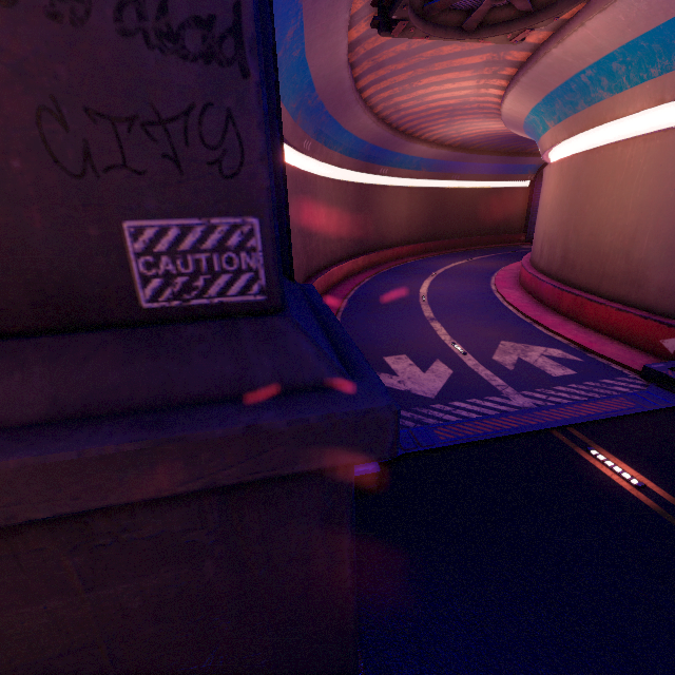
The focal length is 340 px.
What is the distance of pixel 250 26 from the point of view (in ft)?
6.74

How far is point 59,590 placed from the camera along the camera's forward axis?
8.63 ft

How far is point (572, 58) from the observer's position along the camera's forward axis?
520 inches

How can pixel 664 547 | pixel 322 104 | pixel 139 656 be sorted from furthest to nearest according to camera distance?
pixel 322 104 → pixel 664 547 → pixel 139 656

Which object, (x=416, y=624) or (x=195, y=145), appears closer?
(x=195, y=145)

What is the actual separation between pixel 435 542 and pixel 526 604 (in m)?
1.45

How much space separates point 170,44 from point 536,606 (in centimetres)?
737

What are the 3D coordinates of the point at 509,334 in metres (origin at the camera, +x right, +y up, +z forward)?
(7.69, 0.12, 15.05)

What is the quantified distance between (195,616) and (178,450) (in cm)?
201

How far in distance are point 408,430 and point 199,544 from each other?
21.8 ft

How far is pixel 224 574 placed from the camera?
2.92 metres

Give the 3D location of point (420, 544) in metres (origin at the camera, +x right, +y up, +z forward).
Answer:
(1.42, -3.56, 5.80)

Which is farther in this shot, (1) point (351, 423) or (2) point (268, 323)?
(2) point (268, 323)

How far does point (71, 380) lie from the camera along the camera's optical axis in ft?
7.51

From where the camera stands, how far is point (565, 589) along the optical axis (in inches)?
199

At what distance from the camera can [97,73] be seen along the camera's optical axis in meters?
1.98

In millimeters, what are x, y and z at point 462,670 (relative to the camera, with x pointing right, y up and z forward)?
(1559, -4152, 4211)

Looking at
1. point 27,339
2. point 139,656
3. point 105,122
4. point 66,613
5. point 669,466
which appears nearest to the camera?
point 105,122

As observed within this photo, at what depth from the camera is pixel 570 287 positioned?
1708 cm

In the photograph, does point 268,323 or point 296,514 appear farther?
point 296,514

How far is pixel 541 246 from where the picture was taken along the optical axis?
2125 cm

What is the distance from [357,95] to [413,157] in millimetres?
18694

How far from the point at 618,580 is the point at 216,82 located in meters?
7.91
